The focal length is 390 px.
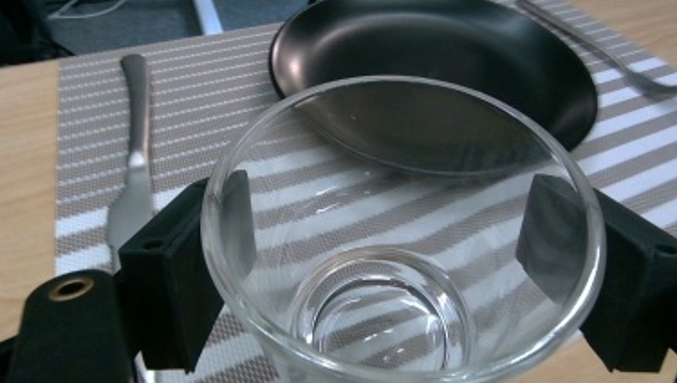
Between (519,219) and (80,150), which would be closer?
(519,219)

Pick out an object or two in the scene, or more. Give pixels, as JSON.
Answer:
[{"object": "clear drinking glass", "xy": [378, 322]}]

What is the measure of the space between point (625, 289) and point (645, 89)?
29.8cm

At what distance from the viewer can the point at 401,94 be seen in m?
0.107

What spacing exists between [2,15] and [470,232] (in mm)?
1318

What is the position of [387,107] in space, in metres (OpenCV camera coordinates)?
(0.014, -0.024, 0.110)

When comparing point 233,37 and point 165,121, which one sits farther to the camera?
point 233,37

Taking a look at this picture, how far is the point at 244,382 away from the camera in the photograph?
0.156 meters

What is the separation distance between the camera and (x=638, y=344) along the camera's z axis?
6.9 cm

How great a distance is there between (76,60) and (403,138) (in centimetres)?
27.8

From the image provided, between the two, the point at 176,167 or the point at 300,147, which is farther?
the point at 176,167

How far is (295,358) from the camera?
5.7cm

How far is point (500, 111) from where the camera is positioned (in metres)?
0.096

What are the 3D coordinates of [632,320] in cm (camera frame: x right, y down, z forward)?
(5.2, 2.3, 6.7)

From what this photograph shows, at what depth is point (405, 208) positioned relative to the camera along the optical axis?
13.4cm

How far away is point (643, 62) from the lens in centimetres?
31.1

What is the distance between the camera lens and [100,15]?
1418 mm
